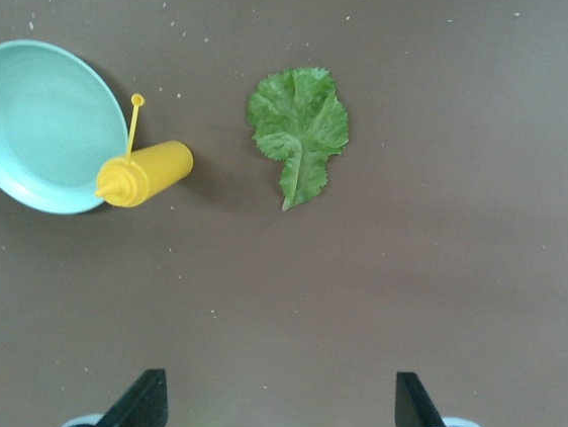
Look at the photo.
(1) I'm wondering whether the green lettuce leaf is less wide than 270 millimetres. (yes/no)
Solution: yes
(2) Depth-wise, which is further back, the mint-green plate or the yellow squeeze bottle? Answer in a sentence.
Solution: The more distant is the mint-green plate.
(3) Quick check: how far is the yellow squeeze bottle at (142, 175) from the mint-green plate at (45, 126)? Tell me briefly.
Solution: Somewhere around 223 millimetres.
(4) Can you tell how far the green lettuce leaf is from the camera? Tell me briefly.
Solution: Approximately 469 millimetres.
